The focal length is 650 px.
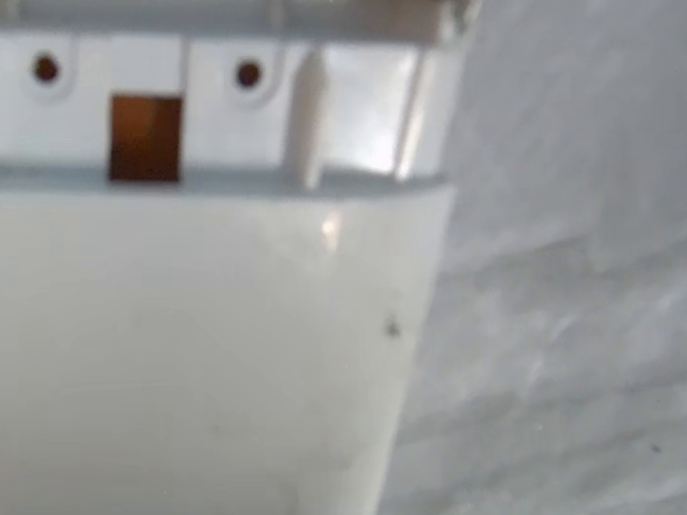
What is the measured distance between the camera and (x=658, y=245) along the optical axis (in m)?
0.094

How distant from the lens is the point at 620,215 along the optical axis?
0.090 meters

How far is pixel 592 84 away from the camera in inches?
3.16

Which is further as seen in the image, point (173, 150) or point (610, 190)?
point (610, 190)

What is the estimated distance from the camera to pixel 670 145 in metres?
0.088

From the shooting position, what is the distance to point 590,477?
0.360 ft

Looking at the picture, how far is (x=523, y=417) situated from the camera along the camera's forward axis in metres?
0.100

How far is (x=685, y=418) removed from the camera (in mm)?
110

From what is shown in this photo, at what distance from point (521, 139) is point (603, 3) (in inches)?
0.54

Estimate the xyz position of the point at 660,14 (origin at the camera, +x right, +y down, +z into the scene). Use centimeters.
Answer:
(2.9, -2.3, 8.0)

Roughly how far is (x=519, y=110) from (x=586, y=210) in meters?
0.016

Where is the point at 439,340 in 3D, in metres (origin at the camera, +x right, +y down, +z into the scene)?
(0.010, 0.010, 0.089)

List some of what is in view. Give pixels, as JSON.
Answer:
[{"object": "white remote control", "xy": [133, 382]}]

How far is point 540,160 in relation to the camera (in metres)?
0.082

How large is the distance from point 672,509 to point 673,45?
0.224ft
